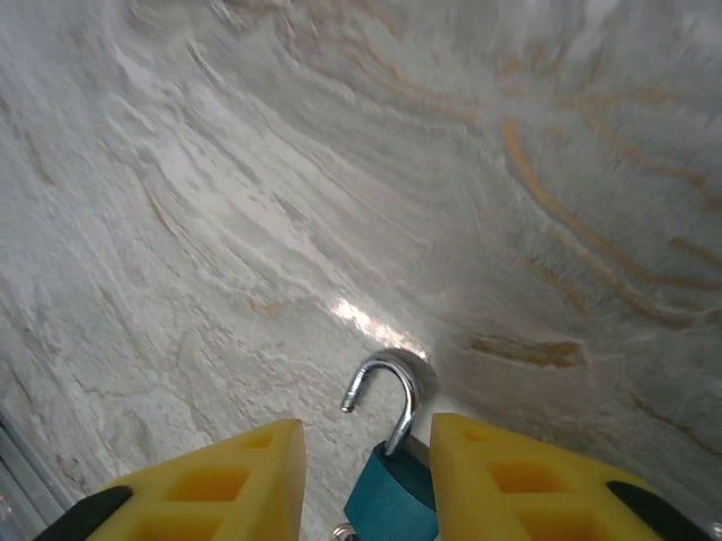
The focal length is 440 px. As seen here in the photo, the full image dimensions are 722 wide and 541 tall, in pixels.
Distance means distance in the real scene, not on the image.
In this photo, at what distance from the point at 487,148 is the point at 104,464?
232 millimetres

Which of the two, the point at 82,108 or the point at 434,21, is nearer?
the point at 434,21

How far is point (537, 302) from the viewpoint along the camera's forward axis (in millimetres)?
95

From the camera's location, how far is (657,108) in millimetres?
79

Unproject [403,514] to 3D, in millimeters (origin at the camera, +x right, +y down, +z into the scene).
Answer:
(10, 60, 108)

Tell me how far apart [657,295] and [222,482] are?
0.085 m

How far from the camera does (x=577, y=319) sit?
0.299 feet

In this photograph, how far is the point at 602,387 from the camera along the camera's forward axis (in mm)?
90

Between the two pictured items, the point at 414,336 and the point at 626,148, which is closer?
the point at 626,148

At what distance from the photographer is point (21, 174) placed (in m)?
0.224

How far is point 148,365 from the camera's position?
18.2 centimetres

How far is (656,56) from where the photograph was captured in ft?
0.257

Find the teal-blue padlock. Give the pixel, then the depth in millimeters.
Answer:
[395,499], 109 millimeters

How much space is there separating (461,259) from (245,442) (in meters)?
0.061

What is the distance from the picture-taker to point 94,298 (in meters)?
0.200

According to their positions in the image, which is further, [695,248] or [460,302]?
[460,302]

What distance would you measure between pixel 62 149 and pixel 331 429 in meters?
0.176

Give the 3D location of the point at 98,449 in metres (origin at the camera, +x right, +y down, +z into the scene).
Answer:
(-0.132, 0.089, 0.218)
